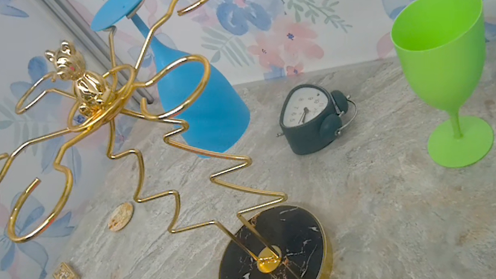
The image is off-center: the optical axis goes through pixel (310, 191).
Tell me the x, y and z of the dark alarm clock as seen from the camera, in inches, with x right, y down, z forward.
(1.6, -4.6, 22.8)
